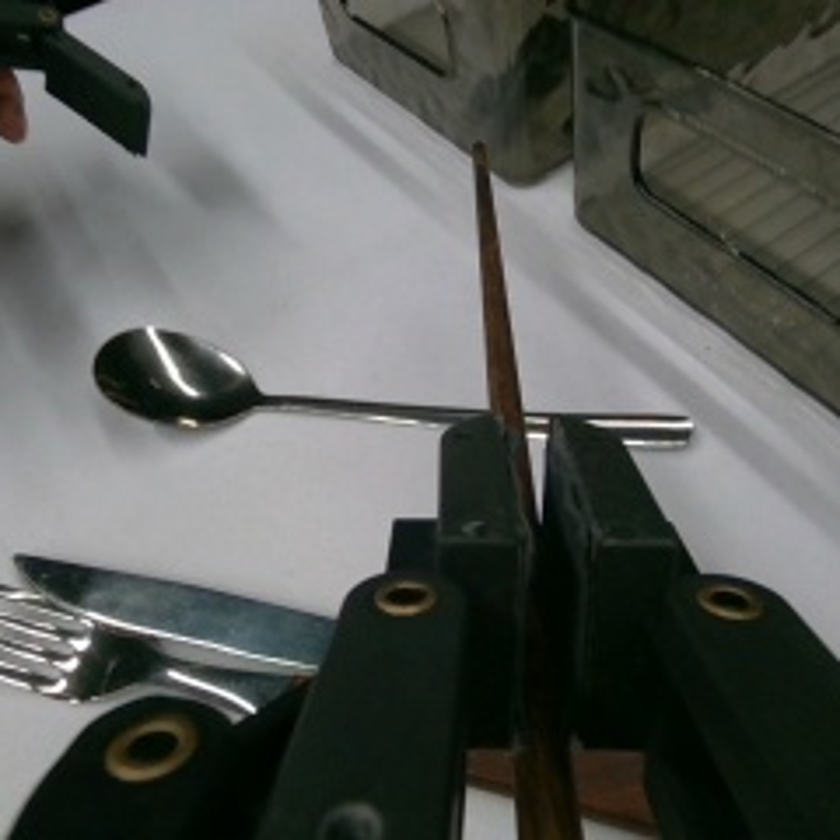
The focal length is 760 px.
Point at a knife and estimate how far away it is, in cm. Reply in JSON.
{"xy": [260, 635], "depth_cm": 19.1}
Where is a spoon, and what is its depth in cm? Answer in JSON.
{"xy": [173, 376], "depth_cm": 24.1}
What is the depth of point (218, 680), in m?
0.187
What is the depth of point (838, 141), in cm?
16.3
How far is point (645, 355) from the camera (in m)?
0.233
